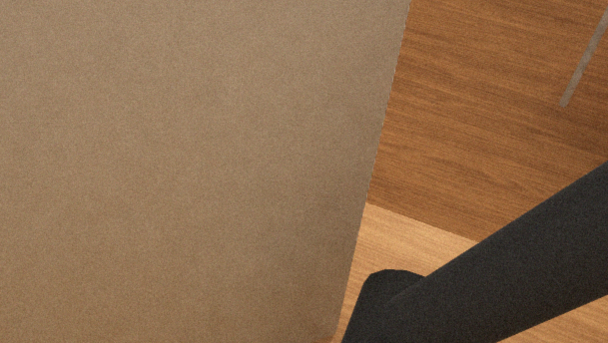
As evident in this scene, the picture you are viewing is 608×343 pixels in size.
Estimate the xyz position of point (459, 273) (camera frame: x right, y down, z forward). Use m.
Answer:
(0.088, 0.058, 0.354)

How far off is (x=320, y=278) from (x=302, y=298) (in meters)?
0.029

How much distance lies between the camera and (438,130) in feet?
7.072

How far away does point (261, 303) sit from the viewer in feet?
1.780

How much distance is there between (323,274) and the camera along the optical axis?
21.75 inches

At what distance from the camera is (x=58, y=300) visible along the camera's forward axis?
42.1cm

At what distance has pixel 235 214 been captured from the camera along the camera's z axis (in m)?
0.436

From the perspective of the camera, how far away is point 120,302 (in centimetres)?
45.3

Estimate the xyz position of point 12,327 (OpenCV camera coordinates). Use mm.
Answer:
(-202, 108, 421)

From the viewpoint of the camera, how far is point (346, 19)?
35.1cm

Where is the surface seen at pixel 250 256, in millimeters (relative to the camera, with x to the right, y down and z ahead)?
(-42, 67, 482)

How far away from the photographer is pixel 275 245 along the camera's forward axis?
0.486 m

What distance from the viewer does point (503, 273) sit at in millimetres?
324
